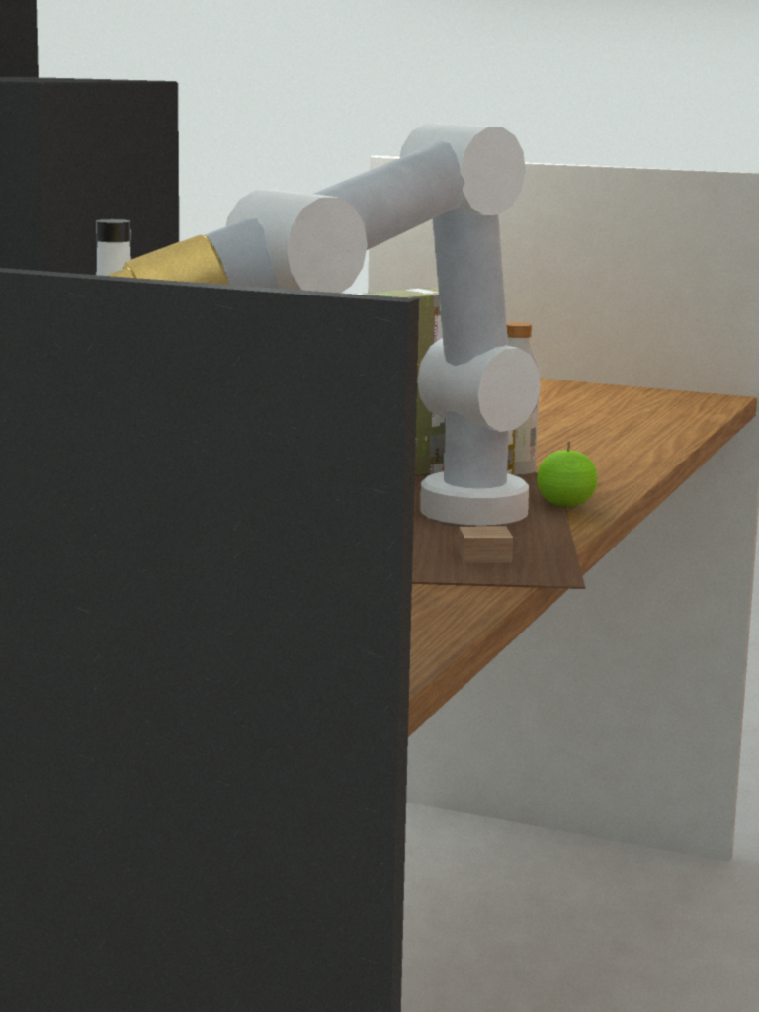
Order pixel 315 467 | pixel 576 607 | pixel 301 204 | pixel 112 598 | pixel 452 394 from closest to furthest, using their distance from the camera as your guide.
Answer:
1. pixel 315 467
2. pixel 112 598
3. pixel 301 204
4. pixel 452 394
5. pixel 576 607

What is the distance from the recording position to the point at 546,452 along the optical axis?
6.837 ft

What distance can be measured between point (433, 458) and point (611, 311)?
0.66 meters

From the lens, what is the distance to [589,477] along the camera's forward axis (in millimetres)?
1798

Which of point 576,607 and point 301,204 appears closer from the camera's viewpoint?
point 301,204

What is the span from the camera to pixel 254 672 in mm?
1253

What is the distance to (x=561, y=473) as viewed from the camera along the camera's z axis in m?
1.79

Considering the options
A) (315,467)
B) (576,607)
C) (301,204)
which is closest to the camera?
(315,467)

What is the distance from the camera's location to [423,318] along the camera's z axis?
1.90 metres

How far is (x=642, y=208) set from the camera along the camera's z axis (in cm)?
245.7

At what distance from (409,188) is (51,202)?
2.07 m

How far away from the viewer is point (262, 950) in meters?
1.30

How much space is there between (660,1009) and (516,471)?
29.10 inches

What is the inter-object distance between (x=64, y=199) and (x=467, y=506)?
80.17 inches

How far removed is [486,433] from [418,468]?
0.22 metres

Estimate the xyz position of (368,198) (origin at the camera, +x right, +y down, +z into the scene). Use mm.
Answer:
(-10, -262, 1509)

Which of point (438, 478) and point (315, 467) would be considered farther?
point (438, 478)

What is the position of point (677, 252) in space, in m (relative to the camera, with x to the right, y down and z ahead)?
(0.412, -0.351, 2.453)

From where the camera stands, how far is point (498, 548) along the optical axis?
5.287ft

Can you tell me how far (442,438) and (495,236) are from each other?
1.077ft

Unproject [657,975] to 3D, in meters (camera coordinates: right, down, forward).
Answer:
(0.360, 0.608, 2.291)

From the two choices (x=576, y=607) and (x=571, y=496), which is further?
(x=576, y=607)

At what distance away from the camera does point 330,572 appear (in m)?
1.21
